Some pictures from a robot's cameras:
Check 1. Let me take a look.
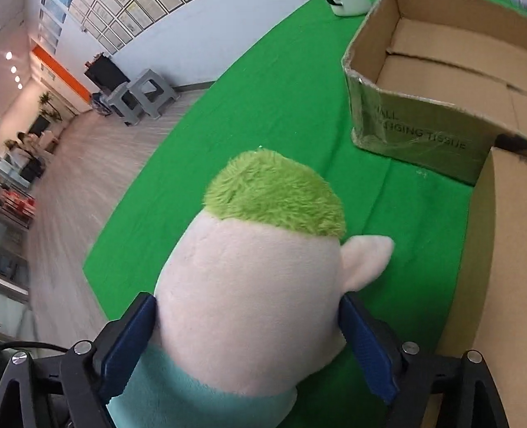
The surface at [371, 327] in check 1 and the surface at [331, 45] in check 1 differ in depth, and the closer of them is the surface at [371, 327] in check 1.
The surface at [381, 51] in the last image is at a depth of 25 centimeters.
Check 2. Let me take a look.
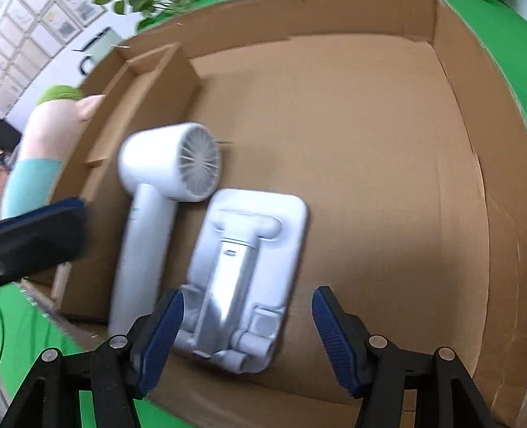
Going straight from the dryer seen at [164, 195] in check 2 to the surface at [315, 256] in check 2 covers 12 centimeters.
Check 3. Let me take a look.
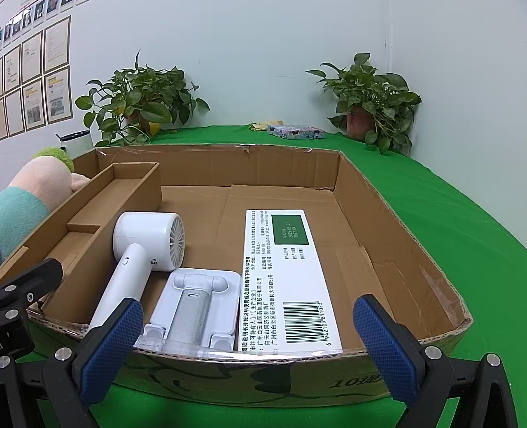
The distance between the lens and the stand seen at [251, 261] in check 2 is 16 centimeters.
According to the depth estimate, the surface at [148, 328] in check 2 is 8 centimeters from the camera.
